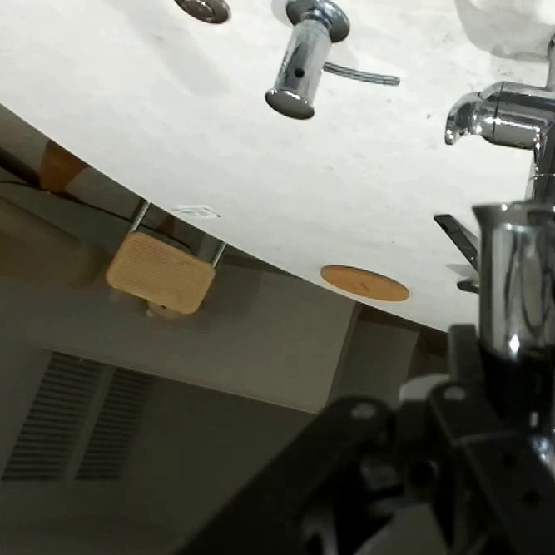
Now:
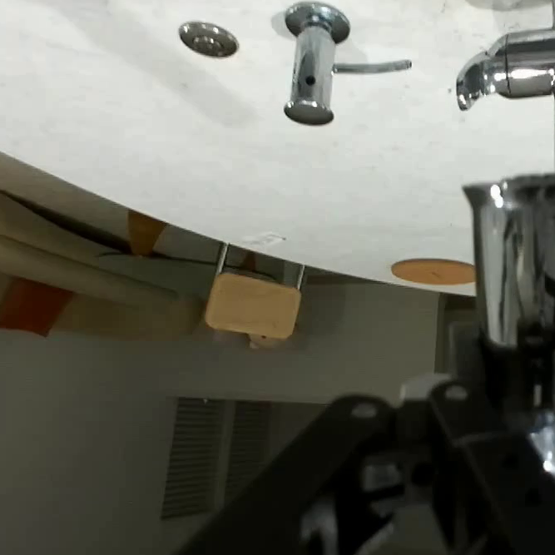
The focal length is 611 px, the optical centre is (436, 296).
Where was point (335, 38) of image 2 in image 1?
[333, 38]
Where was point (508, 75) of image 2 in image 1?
[496, 121]
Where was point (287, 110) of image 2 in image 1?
[268, 95]
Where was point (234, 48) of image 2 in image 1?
[224, 17]
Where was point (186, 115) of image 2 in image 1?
[152, 68]
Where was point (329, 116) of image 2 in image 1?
[309, 113]
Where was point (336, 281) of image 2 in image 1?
[254, 267]
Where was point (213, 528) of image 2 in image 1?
on the gripper
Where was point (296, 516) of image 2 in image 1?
on the gripper
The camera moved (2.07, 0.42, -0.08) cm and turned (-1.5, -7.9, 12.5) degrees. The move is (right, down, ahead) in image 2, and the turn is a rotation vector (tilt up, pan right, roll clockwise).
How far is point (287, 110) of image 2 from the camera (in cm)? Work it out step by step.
Same point in image 1: (268, 95)
Lens distortion: small
With the camera's turn undone = (268, 95) rotated by (1.5, 7.9, -12.5) degrees = (314, 115)
Parallax in x = 314 - 287 = 27 px
Pixels from centre = 314 - 436 = -122 px
Depth = (focal length · move right - pixels from centre · move ahead) / parallax = (611 · 2.07 - (-122) · (-0.08)) / 27 = (1264.77 - 9.76) / 27 = 1255.01 / 27 = 46.5 cm
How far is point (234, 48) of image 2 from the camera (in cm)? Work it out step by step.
Same point in image 1: (224, 17)
Lens distortion: small
With the camera's turn undone = (224, 17) rotated by (1.5, 7.9, -12.5) degrees = (258, 52)
Parallax in x = 258 - 234 = 24 px
Pixels from centre = 258 - 436 = -178 px
Depth = (focal length · move right - pixels from centre · move ahead) / parallax = (611 · 2.07 - (-178) · (-0.08)) / 24 = (1264.77 - 14.24) / 24 = 1250.53 / 24 = 52.1 cm
